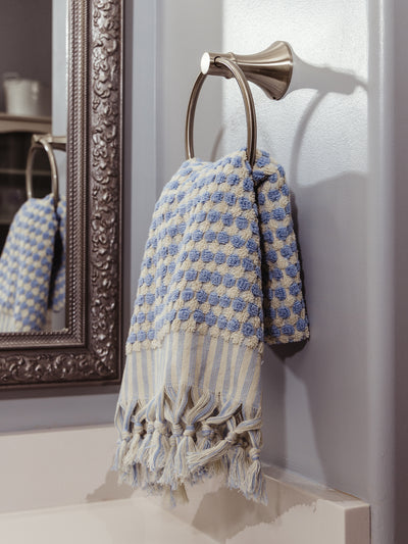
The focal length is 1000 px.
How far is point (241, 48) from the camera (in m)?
1.443
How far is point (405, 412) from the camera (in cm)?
115.4
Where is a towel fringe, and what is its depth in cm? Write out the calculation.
Position in the image: (189, 443)
Endpoints: (121, 439), (258, 449)
Size in pixels = sqrt((258 - 121)**2 + (449 - 439)**2) = 137 px
Physical size ~ 16.7 cm
Depth = focal length * physical size / size in pixels = 1000 * 16.7 / 137 = 121.9 cm
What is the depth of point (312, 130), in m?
1.279
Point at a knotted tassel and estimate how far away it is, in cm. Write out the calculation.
Position in the image: (190, 433)
Endpoints: (177, 476), (206, 392)
Size in pixels = sqrt((206 - 177)**2 + (476 - 392)**2) = 89 px
Physical size ~ 10.7 cm
Depth = focal length * physical size / size in pixels = 1000 * 10.7 / 89 = 120.2 cm
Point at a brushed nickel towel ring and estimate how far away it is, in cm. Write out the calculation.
Position in the image: (244, 71)
Endpoints: (186, 132), (290, 46)
Size in pixels = sqrt((290 - 186)**2 + (132 - 46)**2) = 135 px
Physical size ~ 18.0 cm
Depth = focal length * physical size / size in pixels = 1000 * 18.0 / 135 = 133.3 cm
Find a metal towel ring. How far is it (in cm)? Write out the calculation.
Position in the image: (246, 103)
Endpoints: (223, 57), (251, 165)
Size in pixels = sqrt((251 - 223)**2 + (165 - 57)**2) = 112 px
Physical size ~ 14.0 cm
Depth = focal length * physical size / size in pixels = 1000 * 14.0 / 112 = 125.0 cm
